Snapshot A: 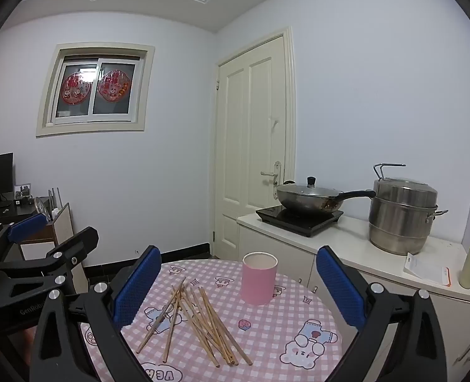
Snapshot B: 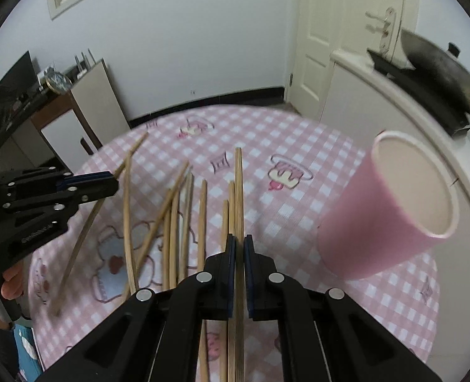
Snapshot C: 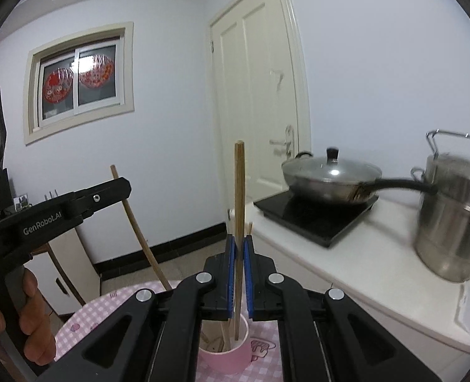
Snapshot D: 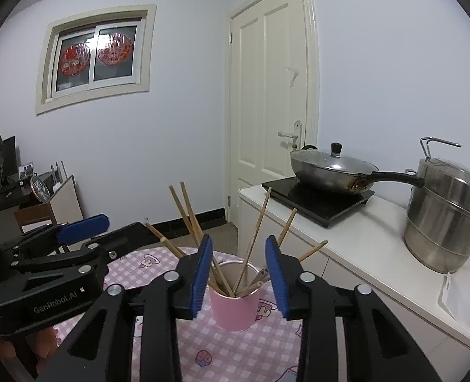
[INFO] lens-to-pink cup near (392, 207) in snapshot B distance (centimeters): 7
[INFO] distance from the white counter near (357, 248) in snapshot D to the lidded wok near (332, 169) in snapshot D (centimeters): 22
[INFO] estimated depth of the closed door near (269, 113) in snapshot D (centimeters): 117
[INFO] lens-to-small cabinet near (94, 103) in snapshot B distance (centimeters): 78
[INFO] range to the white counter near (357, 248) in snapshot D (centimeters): 37
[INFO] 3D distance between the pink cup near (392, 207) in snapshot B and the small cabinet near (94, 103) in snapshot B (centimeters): 122
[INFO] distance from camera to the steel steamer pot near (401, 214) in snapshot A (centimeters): 44
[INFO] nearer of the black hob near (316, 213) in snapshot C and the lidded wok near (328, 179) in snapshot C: lidded wok
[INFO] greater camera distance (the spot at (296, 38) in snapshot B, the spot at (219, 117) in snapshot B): spot at (296, 38) in snapshot B
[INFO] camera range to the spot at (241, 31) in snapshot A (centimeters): 140
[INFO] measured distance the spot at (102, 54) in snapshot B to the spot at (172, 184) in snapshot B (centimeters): 143
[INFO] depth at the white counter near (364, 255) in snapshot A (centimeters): 49
